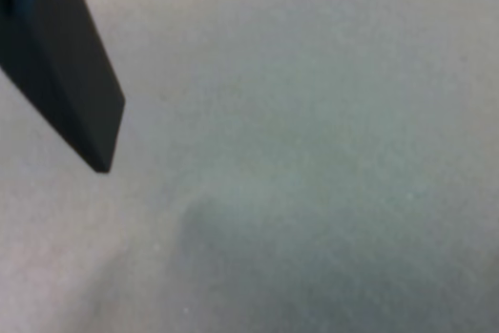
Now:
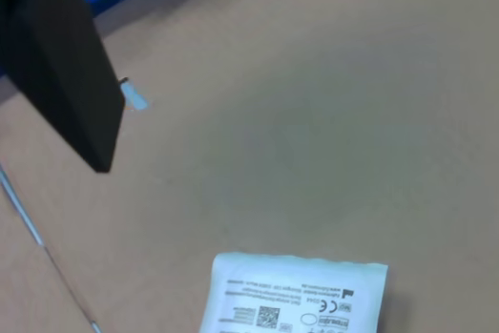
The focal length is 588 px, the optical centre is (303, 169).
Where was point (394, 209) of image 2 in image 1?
[365, 260]
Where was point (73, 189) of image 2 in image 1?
out of view
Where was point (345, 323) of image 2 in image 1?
out of view
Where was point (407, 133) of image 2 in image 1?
[380, 118]
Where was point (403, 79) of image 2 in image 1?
[364, 38]
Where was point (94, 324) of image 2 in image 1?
out of view
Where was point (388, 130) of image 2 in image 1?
[344, 114]
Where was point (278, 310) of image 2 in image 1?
out of view
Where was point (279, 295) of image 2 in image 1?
out of view
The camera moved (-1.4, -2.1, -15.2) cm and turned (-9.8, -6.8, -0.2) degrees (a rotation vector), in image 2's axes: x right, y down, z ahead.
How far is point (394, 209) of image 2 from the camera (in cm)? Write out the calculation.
Same point in image 1: (365, 260)
Lens distortion: small
Without the rotation = (365, 260) rotated by (9.8, 6.8, 0.2) degrees = (436, 160)
Shift in y = 160 - 209 = -49 px
Pixels from centre = 160 - 169 = -9 px
Depth = (focal length · move down - pixels from centre · move ahead) / shift = (588 · (-2.1) - (-9) · (-15.2)) / (-49) = (-1234.8 - 136.8) / (-49) = -1371.6 / (-49) = 28.0 cm
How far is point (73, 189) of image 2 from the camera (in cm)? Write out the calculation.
Same point in image 1: out of view, so can't triangulate
Depth ≈ 30.4 cm
